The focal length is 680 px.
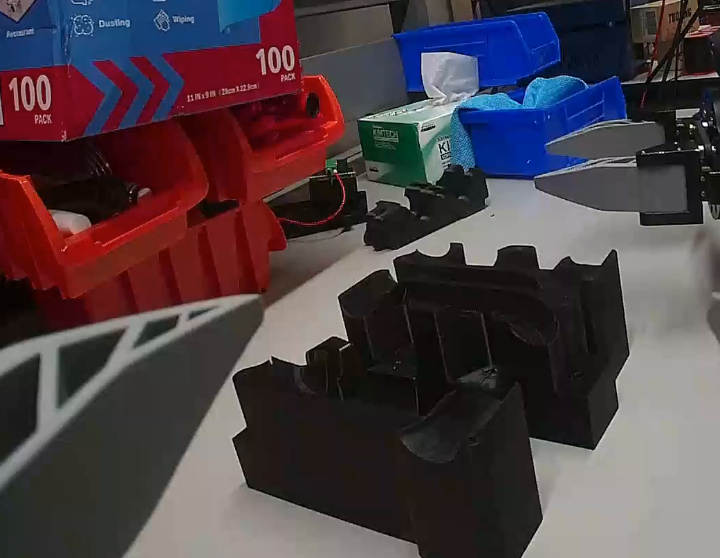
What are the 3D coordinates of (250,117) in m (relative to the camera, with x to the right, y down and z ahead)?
(-0.075, -0.103, 0.448)

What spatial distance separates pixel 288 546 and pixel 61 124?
0.215 metres

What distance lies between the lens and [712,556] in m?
0.222

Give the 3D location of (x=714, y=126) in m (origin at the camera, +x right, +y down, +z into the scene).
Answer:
(0.195, -0.078, 0.339)

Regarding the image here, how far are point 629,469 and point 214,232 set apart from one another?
32.5 cm

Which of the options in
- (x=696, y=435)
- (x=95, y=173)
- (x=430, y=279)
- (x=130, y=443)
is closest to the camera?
(x=130, y=443)

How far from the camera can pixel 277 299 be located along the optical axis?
52.3cm

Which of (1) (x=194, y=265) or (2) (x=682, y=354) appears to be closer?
(2) (x=682, y=354)

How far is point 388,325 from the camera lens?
0.344 meters

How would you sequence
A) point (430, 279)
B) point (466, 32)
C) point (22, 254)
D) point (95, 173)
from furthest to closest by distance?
point (466, 32), point (95, 173), point (22, 254), point (430, 279)

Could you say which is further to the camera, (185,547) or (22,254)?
(22,254)

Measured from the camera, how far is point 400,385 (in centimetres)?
27.2

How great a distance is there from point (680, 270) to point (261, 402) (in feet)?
0.912

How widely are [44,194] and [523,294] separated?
29.0cm

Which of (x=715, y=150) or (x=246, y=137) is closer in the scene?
(x=715, y=150)

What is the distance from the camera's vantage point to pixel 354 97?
0.769 m

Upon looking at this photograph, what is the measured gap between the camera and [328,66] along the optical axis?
0.725m

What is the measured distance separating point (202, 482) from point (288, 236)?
34.1 centimetres

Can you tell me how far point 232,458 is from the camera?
0.350 metres

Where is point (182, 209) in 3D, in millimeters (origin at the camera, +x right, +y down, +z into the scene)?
(-105, -38, 408)

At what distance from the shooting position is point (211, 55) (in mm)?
391

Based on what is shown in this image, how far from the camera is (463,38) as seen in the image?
30.30 inches

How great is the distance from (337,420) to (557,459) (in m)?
0.097
